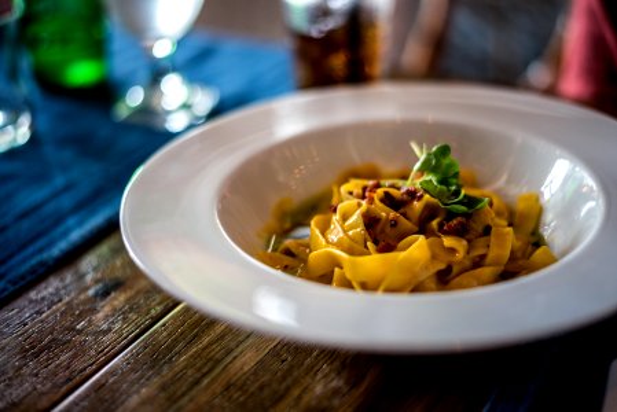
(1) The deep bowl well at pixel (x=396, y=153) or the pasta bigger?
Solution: The deep bowl well, I'd say.
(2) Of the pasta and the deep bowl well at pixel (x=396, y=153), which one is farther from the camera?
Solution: The deep bowl well is further.
